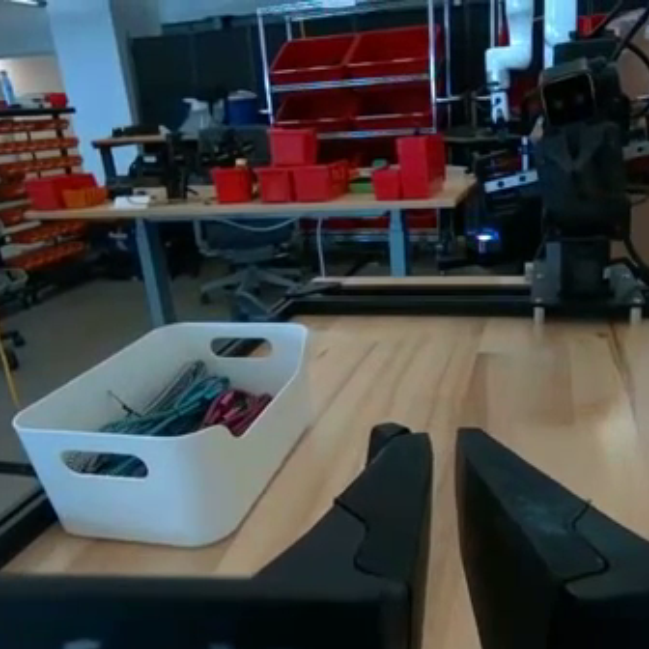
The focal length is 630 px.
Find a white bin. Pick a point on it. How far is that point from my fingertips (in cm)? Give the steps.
Where the fingertips would meet: at (453, 463), depth ≈ 11.0 cm
White bin: at (178, 508), depth ≈ 37.7 cm
Ahead = object depth − fingertip depth = 37.7 − 11.0 = 26.7 cm
Right of the fingertips ≈ -14.1 cm
Down from the fingertips ≈ 7.4 cm
Straight-line distance = √(ahead² + right² + down²) = √(26.7² + (-14.1)² + 7.4²) = 31.1 cm
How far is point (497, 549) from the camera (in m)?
0.081
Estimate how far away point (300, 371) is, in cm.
49.0
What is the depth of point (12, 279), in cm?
393.4
